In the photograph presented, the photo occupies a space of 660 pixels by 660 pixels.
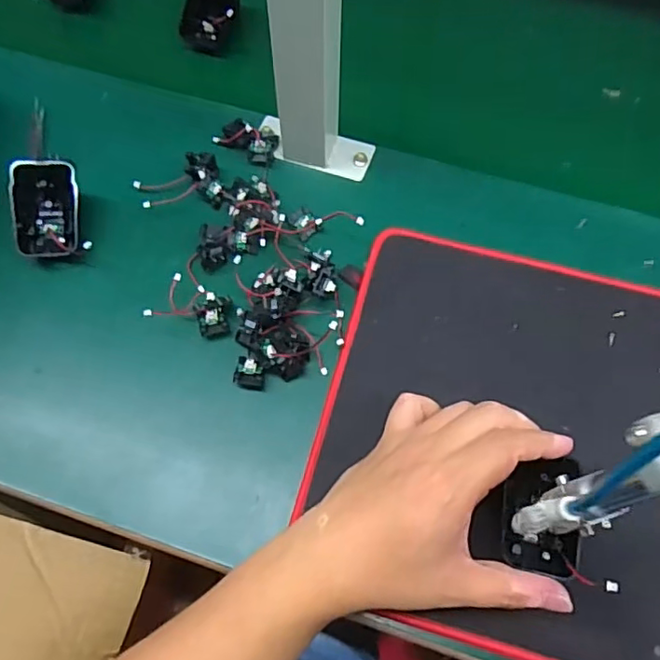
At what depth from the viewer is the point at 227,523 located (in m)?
0.371

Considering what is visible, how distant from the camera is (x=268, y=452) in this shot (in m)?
0.394

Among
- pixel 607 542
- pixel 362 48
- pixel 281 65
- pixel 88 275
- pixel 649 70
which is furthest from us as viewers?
pixel 362 48

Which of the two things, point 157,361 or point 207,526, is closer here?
point 207,526

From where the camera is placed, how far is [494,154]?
559 millimetres

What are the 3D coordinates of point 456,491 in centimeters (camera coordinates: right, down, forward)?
(6.6, 8.5, 30.5)

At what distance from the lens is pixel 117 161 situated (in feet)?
1.543

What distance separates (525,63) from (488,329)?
29.3 cm

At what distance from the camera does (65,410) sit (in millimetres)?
407

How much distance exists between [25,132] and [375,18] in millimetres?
335

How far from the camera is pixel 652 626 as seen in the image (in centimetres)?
34.1

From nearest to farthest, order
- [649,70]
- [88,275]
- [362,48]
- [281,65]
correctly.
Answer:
1. [281,65]
2. [88,275]
3. [649,70]
4. [362,48]

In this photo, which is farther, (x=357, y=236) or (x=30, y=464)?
(x=357, y=236)

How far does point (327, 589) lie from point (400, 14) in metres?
0.513

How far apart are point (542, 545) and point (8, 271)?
0.414m

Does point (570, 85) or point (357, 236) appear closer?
point (357, 236)

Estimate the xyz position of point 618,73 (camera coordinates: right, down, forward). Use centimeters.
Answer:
(26.0, -23.1, 52.2)

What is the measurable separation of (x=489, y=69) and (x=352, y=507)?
0.445 m

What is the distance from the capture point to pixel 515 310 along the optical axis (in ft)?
1.391

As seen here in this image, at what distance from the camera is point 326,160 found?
0.476m

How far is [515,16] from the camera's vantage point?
55.0 centimetres

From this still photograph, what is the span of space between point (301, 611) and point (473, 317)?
231 mm

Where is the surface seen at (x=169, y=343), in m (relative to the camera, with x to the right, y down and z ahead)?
(-0.118, 0.010, 0.427)
